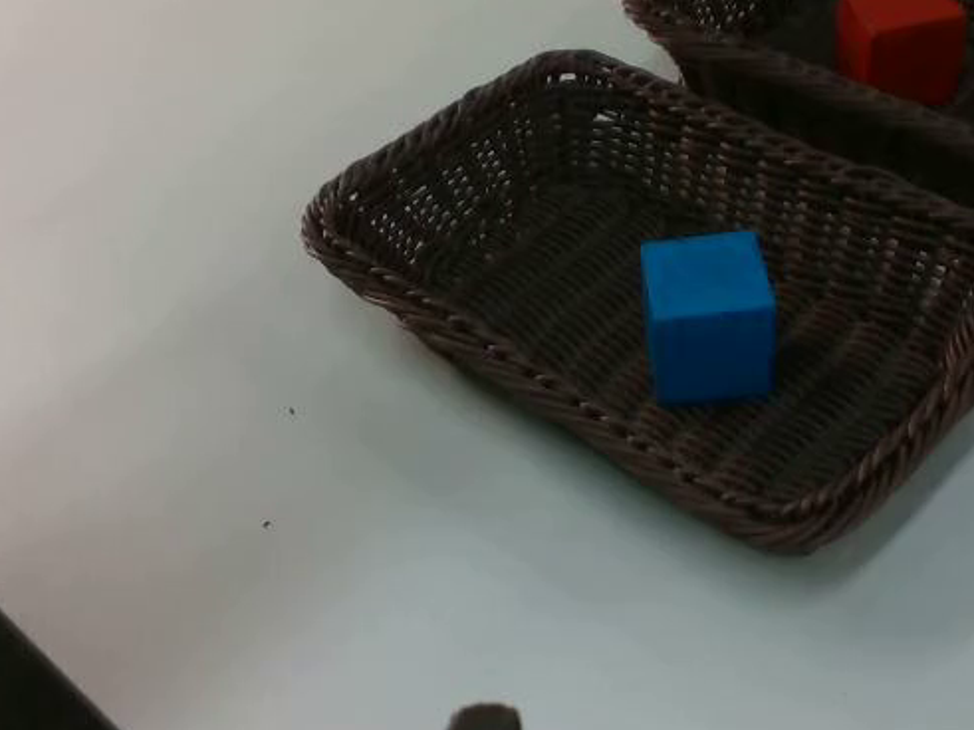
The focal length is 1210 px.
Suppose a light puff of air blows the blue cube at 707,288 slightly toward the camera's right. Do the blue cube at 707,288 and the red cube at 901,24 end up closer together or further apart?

closer together

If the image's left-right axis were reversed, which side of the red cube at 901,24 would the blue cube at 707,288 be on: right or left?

right

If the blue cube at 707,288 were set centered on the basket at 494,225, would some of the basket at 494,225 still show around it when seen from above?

yes

